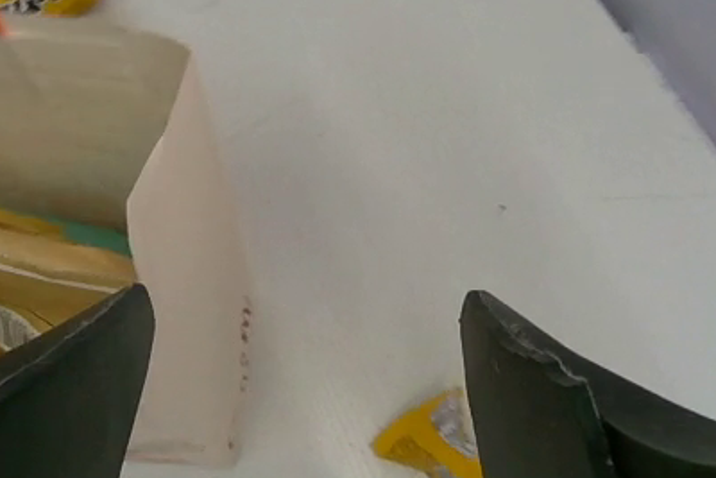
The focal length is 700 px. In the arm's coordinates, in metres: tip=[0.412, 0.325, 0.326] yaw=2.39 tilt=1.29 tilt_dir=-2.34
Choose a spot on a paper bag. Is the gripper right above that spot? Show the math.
Paper bag: pixel (77, 120)
Where the gripper would land: (291, 452)
Offset right in the image ≈ -0.087 m
Offset up in the image ≈ 0.098 m
Image right, in the arm's axes = (cos(yaw), sin(yaw)) = (cos(2.39), sin(2.39)) = (-0.731, 0.683)
Image up, in the arm's axes = (-sin(yaw), cos(yaw)) = (-0.683, -0.731)
Move = offset right × image right + offset up × image up = -0.087 × (-0.731, 0.683) + 0.098 × (-0.683, -0.731) = (-0.003, -0.131) m
Goal = tip + move = (0.412, 0.325) + (-0.003, -0.131) = (0.409, 0.194) m
Length of the move = √((-0.003)² + (-0.131)²) = 0.131 m
Lined up (within 0.02 m)? 0.131 ≥ 0.02, so no
